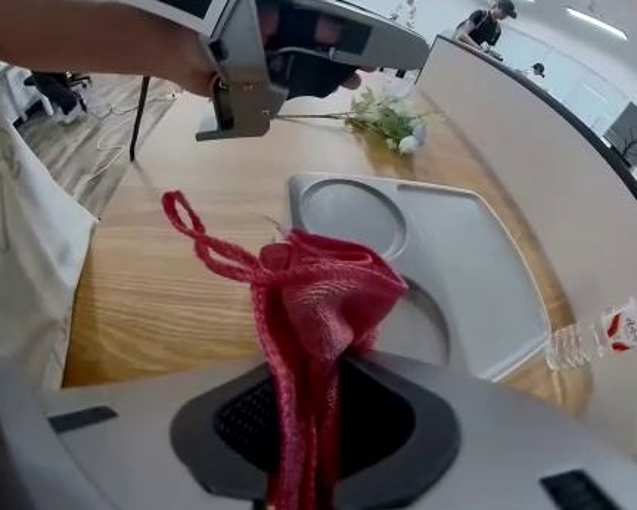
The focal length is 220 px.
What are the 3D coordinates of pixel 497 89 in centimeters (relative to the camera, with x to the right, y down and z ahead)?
(53.4, -48.3, 44.9)

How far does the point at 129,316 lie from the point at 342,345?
0.687ft

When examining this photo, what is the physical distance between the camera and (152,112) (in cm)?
156.7

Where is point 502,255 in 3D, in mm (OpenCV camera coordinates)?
(204, 4, 208)

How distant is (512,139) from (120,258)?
33.40 inches

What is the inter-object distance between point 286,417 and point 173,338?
0.154 metres

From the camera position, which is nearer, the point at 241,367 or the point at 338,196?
the point at 241,367

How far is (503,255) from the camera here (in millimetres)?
208

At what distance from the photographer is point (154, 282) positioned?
0.649 ft

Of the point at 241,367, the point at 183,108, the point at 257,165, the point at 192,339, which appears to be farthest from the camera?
the point at 183,108

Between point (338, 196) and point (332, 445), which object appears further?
point (338, 196)

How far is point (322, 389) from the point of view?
8.9 centimetres

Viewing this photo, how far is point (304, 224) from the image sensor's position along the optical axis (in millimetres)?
163

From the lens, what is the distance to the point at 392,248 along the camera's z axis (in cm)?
17.7

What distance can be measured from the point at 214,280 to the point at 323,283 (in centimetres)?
16.2

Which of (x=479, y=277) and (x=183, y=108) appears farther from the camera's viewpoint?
(x=183, y=108)

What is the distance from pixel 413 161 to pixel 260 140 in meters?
0.309

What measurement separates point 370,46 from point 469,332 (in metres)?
0.215

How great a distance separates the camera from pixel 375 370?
0.080m

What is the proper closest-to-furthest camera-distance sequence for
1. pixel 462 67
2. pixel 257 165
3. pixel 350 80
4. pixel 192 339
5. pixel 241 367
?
pixel 241 367, pixel 350 80, pixel 192 339, pixel 257 165, pixel 462 67

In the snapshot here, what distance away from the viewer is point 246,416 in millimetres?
68

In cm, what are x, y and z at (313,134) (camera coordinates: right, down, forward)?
(-1.0, -22.7, 38.7)

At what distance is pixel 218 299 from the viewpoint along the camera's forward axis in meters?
0.208
